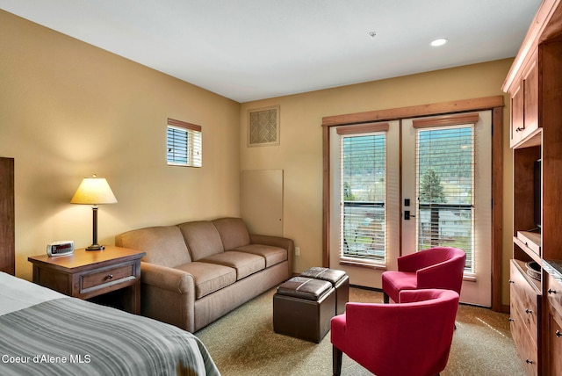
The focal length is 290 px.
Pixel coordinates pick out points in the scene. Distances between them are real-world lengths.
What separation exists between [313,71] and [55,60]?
2557 millimetres

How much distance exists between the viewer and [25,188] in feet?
7.81

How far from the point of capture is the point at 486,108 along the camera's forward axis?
10.3ft

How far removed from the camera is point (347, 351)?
184 cm

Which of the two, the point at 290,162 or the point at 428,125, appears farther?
the point at 290,162

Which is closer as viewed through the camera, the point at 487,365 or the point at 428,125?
the point at 487,365

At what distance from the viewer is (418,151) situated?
11.4 feet

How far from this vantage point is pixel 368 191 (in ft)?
12.5

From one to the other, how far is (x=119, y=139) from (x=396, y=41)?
2947 millimetres

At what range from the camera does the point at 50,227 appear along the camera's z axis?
2.55 meters

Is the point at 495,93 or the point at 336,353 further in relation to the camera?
the point at 495,93

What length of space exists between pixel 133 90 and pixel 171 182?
1.12m

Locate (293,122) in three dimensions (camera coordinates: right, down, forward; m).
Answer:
(0.19, -0.97, 4.34)

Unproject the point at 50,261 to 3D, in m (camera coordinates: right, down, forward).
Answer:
(-1.78, 0.57, 2.25)

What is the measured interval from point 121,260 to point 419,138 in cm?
339

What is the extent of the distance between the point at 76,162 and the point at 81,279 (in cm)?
116

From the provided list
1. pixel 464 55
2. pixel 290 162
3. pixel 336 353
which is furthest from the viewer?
pixel 290 162

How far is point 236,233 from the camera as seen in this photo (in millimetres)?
4227

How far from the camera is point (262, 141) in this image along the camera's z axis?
4605 millimetres

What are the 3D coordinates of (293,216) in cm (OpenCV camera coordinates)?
(19, 43, 435)

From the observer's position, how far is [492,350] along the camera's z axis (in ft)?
7.91

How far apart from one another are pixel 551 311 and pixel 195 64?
3.64m

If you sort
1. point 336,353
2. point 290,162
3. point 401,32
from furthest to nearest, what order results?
1. point 290,162
2. point 401,32
3. point 336,353
